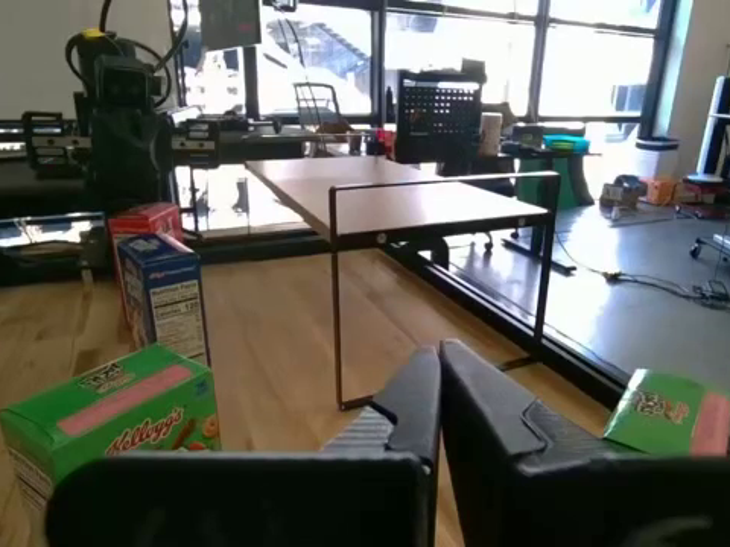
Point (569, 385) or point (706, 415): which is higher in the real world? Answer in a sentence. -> It's point (706, 415).
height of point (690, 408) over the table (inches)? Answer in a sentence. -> Its height is 4.8 inches.
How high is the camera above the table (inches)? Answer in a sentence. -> It's 9.7 inches up.
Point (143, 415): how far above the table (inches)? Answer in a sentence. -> It's 4.6 inches up.
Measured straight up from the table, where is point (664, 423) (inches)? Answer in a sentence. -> Its height is 4.8 inches.
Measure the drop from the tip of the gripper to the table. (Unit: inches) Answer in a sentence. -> The tips are 7.6 inches up.
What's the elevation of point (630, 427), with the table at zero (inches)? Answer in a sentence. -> Its height is 4.8 inches.
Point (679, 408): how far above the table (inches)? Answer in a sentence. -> Its height is 4.8 inches.
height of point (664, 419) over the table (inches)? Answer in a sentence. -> It's 4.8 inches up.
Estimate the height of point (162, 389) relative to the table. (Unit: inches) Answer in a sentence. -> It's 4.8 inches up.
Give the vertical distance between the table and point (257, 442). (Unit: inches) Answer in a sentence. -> Its height is 0.0 inches.
